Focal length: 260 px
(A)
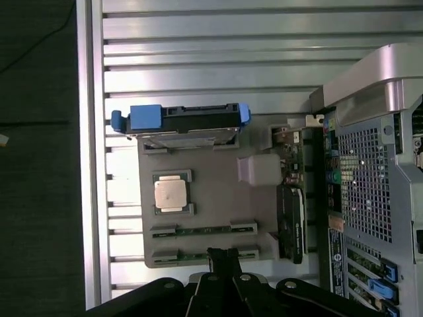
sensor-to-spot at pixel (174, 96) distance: 384 millimetres
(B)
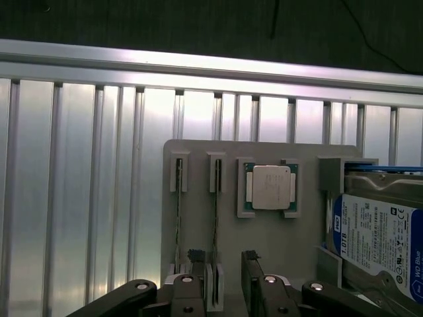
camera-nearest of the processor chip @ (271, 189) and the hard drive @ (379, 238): The hard drive
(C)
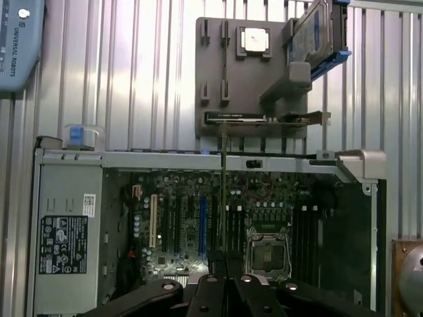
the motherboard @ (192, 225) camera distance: 444 millimetres
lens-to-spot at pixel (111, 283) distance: 338 millimetres
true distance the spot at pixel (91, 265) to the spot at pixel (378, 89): 577 millimetres
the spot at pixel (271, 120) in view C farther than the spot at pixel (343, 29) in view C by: 72 millimetres
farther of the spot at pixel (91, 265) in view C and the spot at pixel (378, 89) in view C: The spot at pixel (378, 89) in view C
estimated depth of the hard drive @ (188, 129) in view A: 225 millimetres
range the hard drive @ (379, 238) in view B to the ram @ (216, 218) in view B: 138 millimetres
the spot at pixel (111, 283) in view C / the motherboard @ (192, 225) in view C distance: 154 millimetres
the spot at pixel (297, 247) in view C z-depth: 458 millimetres
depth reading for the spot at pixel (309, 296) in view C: 94 millimetres
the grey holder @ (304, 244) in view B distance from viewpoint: 270 millimetres
